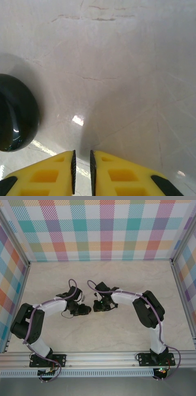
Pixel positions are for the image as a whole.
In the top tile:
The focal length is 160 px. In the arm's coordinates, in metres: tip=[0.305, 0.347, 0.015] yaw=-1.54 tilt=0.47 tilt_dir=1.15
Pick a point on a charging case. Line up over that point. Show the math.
Charging case: pixel (2, 112)
Spot straight below the gripper: (84, 156)
Offset right in the picture ≈ -0.039 m
Offset up in the picture ≈ 0.029 m
Picture right, in the arm's axes = (cos(yaw), sin(yaw)) = (cos(-1.54), sin(-1.54)) = (0.031, -1.000)
Picture up, in the arm's axes = (-sin(yaw), cos(yaw)) = (1.000, 0.031)
Move = offset right × picture right + offset up × picture up = -0.039 × (0.031, -1.000) + 0.029 × (1.000, 0.031) = (0.028, 0.040) m
Goal = tip + move = (0.305, 0.347) + (0.028, 0.040) = (0.333, 0.387) m
Distance to move = √(0.028² + 0.040²) = 0.049 m
Lined up to begin with (within 0.02 m)? 0.049 ≥ 0.02, so no
